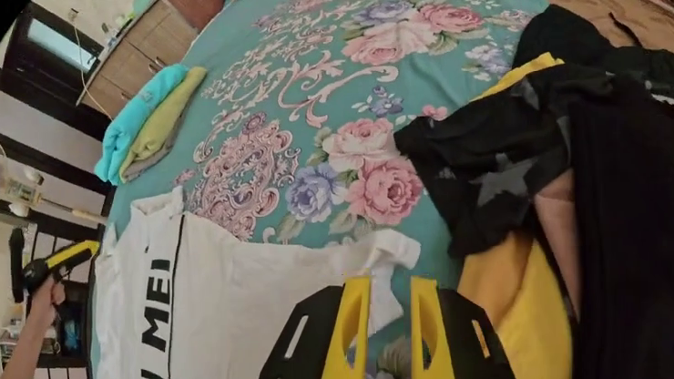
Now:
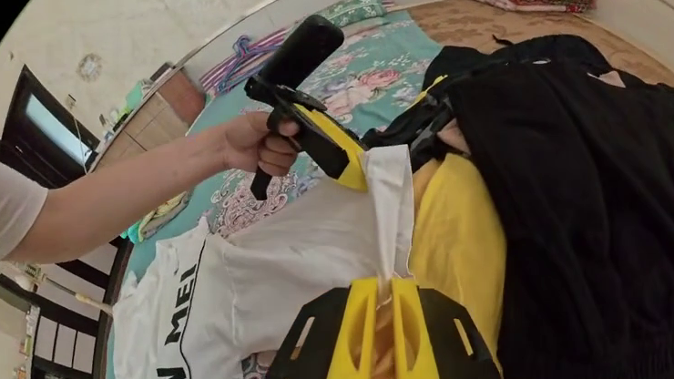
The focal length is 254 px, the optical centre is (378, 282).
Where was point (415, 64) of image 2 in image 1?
[507, 13]
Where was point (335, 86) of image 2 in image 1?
[382, 12]
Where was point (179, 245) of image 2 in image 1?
[151, 218]
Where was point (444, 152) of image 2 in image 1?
[533, 234]
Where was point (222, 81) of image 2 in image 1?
out of view
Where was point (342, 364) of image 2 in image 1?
moved
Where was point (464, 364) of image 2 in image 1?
on the gripper
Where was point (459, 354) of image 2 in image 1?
on the gripper
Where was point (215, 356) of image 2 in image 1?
out of view
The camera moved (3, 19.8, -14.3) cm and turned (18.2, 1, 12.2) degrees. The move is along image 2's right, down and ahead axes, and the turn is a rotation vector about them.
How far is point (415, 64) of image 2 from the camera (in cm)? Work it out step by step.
In image 1: (507, 13)
Lens distortion: too large to triangulate
Estimated depth ≈ 60.3 cm
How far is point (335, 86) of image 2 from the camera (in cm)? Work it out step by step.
In image 1: (382, 12)
Lens distortion: too large to triangulate
Estimated depth ≈ 68.3 cm
